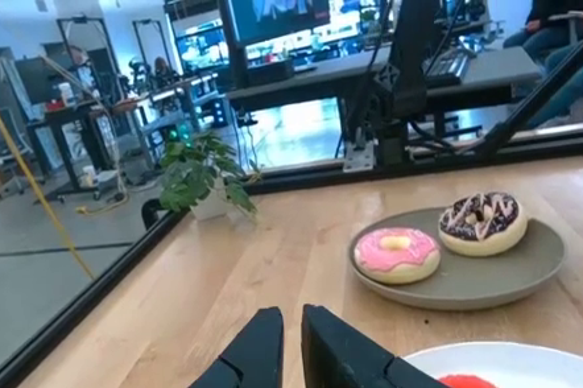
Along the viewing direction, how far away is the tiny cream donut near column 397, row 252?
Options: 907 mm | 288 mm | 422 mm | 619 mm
422 mm
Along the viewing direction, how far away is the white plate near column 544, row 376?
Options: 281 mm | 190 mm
281 mm
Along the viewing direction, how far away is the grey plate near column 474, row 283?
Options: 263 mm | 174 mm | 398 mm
398 mm
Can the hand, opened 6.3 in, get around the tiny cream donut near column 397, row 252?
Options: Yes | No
Yes
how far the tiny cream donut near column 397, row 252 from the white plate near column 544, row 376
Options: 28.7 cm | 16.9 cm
16.9 cm
